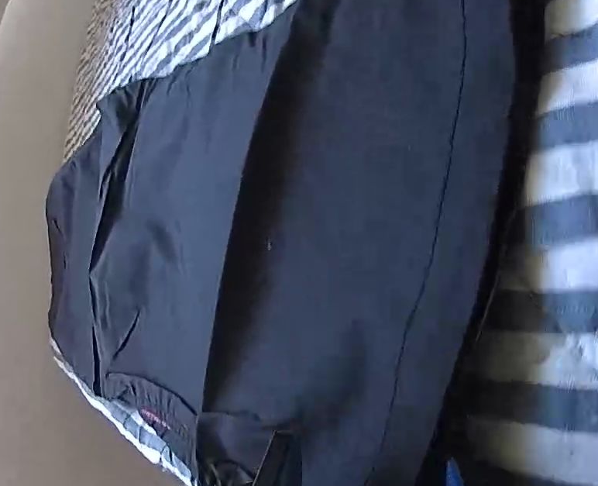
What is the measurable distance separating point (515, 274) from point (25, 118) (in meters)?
0.927

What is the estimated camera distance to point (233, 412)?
0.559ft

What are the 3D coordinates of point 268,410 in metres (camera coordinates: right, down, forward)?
(-0.011, 0.056, 0.158)

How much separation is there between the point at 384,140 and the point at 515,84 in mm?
42

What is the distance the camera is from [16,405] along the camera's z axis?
75.0 cm

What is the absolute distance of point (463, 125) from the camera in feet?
0.368

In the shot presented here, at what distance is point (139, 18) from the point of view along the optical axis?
1.599 ft

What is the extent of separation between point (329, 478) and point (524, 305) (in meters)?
0.078

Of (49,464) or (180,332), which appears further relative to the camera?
(49,464)

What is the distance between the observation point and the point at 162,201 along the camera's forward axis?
0.918ft

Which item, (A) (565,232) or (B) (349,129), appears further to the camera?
(B) (349,129)

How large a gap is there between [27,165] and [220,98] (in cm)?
73.3

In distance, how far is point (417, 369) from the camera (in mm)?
114

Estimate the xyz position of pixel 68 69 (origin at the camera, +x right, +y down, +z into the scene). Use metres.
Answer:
(-0.459, -0.356, 0.838)

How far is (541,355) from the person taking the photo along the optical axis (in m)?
0.093

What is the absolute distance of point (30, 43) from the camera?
788mm

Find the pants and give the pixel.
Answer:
(334,189)

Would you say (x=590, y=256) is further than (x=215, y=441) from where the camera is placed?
No
